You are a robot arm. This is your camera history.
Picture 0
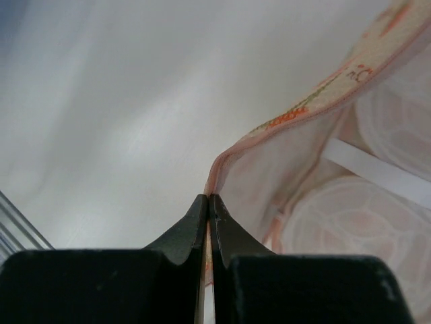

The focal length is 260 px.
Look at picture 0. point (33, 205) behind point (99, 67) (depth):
6.8 centimetres
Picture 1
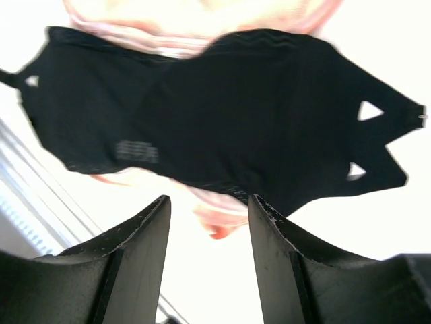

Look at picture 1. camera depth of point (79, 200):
37.7 centimetres
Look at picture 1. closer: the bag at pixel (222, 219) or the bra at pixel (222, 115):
the bra
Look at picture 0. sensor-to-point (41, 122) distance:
40.2 centimetres
